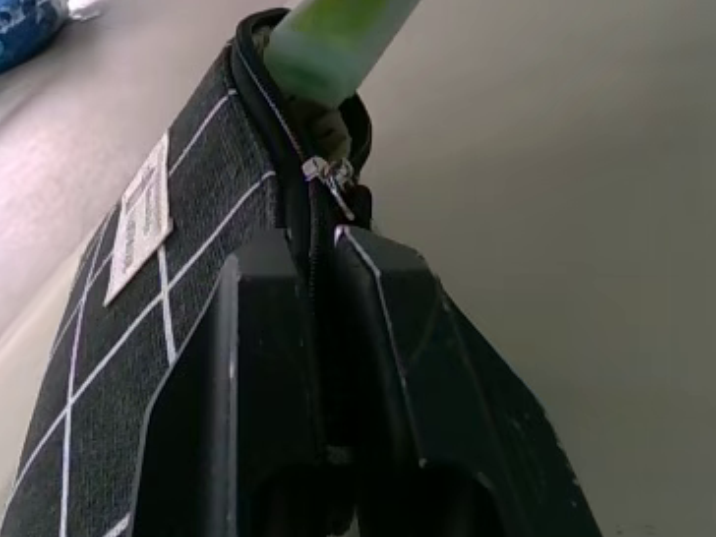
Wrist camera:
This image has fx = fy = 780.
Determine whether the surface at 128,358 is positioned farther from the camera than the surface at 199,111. nope
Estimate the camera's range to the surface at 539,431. 7.1 centimeters
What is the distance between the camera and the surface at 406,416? 6.7 centimeters
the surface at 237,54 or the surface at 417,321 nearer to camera the surface at 417,321
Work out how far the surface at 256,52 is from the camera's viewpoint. 15.6 centimeters
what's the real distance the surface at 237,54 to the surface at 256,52 0.5 centimeters
